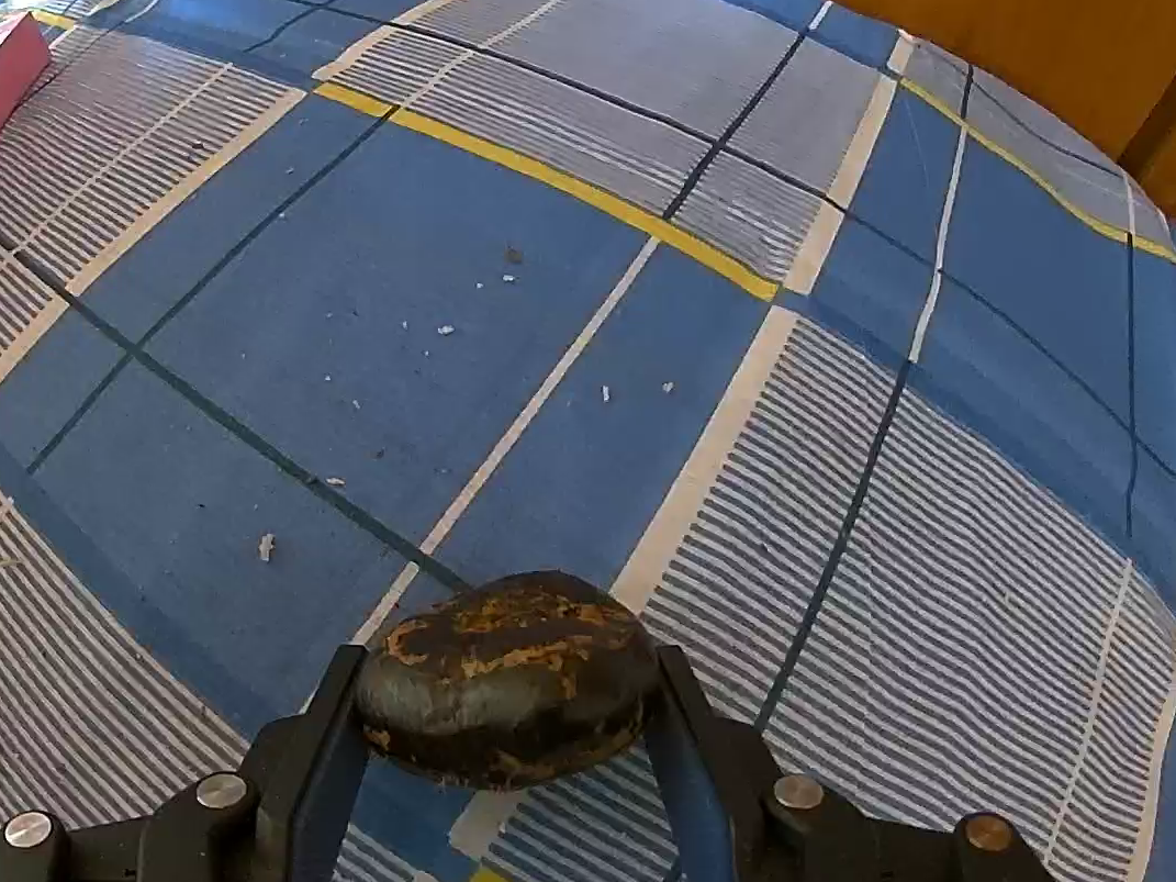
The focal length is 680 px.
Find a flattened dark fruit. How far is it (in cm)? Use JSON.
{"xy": [506, 681], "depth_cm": 9.9}
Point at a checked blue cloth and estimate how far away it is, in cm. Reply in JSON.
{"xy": [413, 330], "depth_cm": 16.0}
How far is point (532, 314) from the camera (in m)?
0.162
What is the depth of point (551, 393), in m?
0.153
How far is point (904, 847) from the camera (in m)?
0.067
